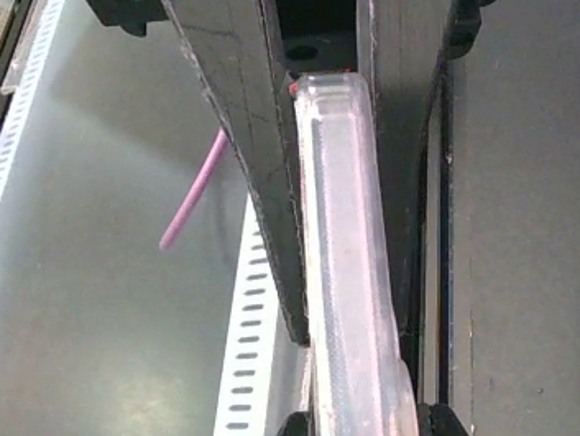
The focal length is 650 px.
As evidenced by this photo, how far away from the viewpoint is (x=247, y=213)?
486 millimetres

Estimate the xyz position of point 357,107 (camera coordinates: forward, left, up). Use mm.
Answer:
(96, -10, 16)

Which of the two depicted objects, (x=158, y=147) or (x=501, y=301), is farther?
(x=158, y=147)

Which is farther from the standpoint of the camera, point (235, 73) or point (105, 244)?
point (105, 244)

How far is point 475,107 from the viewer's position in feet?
1.34

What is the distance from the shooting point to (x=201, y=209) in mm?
516

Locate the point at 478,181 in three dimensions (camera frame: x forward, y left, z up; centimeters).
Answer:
(38.5, -11.6, 2.2)

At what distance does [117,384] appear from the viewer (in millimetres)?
489

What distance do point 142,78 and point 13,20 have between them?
1.129 ft

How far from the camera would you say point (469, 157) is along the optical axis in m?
0.40

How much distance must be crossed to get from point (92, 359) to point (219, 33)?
0.45m

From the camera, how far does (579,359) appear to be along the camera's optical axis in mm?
310

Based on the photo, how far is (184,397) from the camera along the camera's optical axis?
44.8cm

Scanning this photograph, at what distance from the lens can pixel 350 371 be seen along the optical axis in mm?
82

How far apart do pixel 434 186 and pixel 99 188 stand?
336 mm

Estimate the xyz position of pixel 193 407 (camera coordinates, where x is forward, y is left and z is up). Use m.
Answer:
(0.440, 0.064, -0.127)

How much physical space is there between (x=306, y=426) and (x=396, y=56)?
6.6 centimetres

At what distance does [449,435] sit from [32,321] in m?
0.56

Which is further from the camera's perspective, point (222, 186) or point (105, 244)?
point (105, 244)

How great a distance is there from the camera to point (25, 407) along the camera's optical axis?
1.769ft

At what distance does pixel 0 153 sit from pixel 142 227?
28.8 cm

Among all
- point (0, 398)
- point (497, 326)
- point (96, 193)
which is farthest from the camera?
point (96, 193)

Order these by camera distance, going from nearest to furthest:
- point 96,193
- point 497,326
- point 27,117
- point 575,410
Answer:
1. point 575,410
2. point 497,326
3. point 96,193
4. point 27,117
